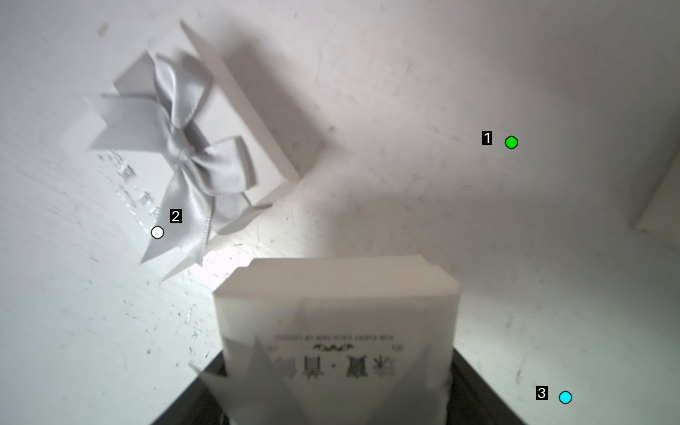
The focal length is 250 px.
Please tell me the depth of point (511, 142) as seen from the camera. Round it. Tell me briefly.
About 13 centimetres.
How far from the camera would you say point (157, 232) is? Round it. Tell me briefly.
Close to 10 centimetres.
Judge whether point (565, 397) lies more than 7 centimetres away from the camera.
Yes.
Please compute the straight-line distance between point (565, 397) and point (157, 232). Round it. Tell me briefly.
23 centimetres or so.
